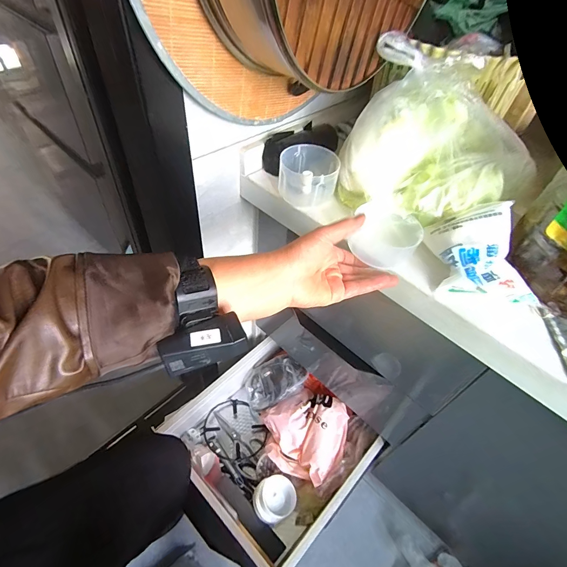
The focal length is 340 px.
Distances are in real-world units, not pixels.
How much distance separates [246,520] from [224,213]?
660 millimetres

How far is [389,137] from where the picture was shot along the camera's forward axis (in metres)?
0.472

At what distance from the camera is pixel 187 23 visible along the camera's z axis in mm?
352

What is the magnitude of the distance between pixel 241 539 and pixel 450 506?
61.9cm

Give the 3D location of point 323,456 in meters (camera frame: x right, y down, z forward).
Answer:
(0.090, 0.391, 0.774)

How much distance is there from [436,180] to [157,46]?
362 mm

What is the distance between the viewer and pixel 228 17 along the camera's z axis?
14.48 inches

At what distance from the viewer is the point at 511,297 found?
395mm

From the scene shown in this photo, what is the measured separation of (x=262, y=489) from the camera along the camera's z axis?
2.451 ft

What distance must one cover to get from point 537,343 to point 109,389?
3.495ft

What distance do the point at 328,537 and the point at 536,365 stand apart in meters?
0.760

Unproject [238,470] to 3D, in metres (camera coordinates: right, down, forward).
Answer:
(-0.105, 0.436, 0.802)

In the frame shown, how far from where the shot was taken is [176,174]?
1.625 feet

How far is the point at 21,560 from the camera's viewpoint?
0.374 metres

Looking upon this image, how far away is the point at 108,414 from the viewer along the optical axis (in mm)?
1015

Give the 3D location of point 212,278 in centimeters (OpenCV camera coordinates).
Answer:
(-6.5, -0.4, 31.2)

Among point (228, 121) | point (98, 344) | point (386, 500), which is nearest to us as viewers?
point (98, 344)

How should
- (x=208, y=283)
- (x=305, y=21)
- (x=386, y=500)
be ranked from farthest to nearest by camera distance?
(x=386, y=500) > (x=305, y=21) > (x=208, y=283)

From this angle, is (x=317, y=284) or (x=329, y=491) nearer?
(x=317, y=284)

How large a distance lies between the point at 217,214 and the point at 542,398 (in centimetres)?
51.3

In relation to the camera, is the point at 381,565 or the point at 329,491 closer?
the point at 329,491

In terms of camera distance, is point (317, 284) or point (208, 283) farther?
point (317, 284)

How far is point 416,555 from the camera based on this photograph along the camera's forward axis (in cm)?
83.0
